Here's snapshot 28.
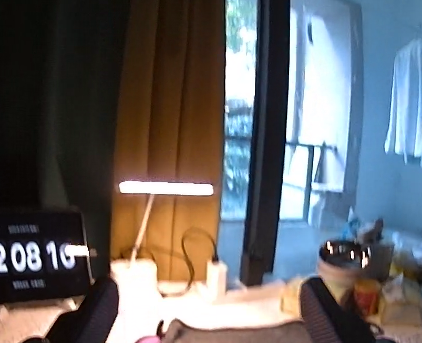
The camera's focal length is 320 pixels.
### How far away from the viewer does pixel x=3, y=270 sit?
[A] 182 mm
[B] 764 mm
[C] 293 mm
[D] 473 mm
[D]

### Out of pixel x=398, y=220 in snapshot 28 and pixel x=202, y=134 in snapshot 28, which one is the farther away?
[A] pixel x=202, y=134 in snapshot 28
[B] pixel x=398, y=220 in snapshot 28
[B]

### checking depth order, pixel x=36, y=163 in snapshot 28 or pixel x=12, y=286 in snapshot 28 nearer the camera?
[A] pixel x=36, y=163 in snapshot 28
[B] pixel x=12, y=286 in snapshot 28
[B]

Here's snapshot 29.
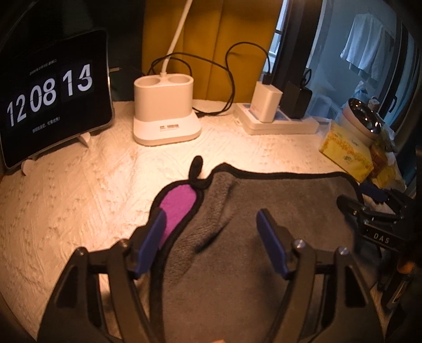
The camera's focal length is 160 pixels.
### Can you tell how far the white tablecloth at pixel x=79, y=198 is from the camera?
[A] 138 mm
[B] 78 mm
[A]

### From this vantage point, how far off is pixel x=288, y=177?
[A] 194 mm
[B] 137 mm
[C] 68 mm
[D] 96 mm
[A]

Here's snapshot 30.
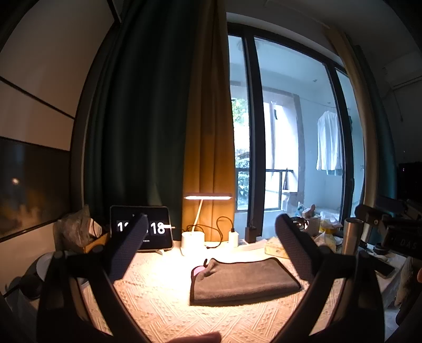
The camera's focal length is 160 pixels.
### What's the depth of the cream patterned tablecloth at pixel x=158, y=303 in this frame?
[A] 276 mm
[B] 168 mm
[A]

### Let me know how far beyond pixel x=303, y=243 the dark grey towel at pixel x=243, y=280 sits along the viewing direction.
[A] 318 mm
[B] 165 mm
[A]

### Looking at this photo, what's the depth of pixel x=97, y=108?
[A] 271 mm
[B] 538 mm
[B]

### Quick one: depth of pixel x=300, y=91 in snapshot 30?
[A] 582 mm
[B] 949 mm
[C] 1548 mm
[C]

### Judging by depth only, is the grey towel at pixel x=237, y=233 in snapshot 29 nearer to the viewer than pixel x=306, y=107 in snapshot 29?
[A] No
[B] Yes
[B]

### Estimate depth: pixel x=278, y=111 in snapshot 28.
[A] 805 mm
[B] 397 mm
[A]

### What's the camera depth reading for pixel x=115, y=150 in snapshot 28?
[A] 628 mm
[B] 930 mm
[A]

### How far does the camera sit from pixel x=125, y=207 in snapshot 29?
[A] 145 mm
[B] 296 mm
[A]

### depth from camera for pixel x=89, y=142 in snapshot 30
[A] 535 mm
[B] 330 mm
[A]

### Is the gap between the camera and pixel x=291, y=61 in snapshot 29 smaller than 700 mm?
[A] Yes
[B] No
[A]

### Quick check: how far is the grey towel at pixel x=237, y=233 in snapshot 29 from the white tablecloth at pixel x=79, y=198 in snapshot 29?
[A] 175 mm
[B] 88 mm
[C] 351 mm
[A]

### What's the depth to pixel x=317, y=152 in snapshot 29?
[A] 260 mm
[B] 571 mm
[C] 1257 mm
[A]

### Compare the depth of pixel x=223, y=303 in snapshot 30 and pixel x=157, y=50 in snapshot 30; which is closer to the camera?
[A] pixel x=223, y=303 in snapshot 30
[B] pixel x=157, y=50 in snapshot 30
[A]

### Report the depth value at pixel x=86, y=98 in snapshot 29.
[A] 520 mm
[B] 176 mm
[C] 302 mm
[B]

